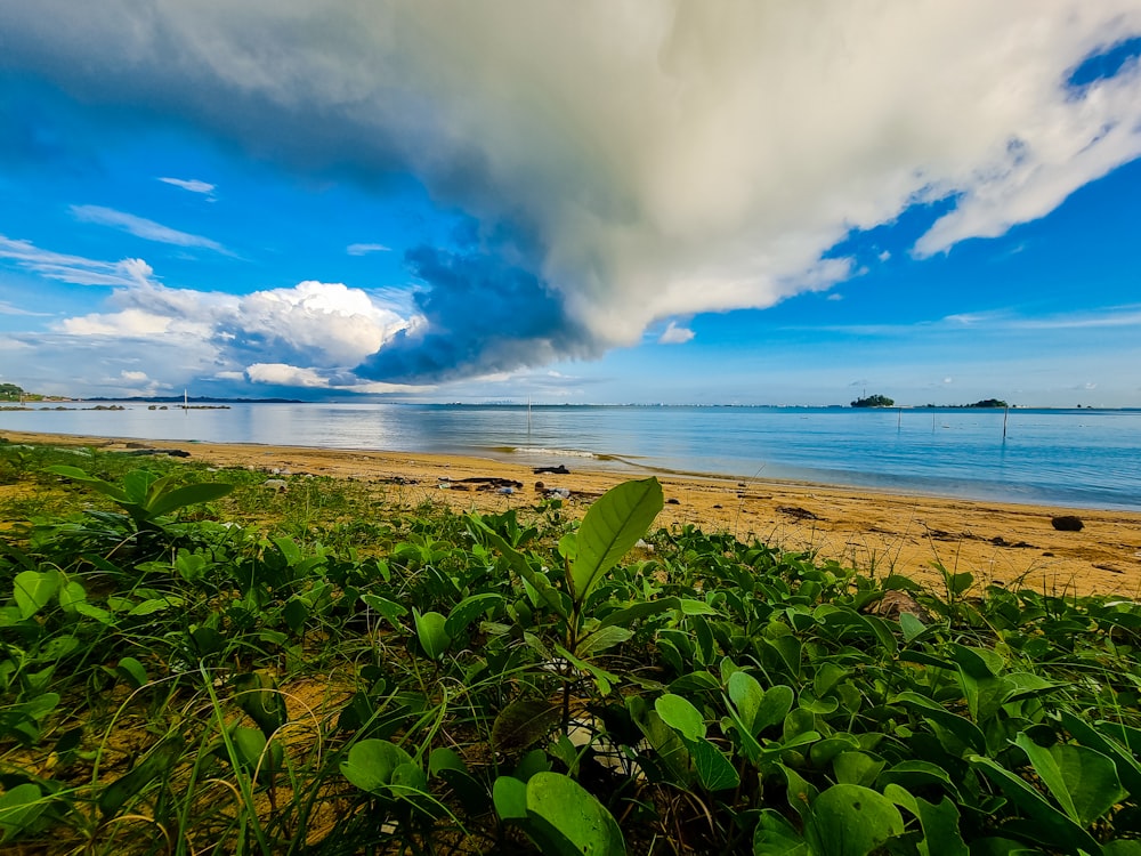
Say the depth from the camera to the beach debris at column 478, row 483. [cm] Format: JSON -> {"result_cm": 479}
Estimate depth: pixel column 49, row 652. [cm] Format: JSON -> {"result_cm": 93}
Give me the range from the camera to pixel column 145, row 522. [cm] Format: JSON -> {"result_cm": 118}
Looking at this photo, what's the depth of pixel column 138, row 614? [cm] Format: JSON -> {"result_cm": 99}
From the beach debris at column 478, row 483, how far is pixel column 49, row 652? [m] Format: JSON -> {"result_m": 3.85}
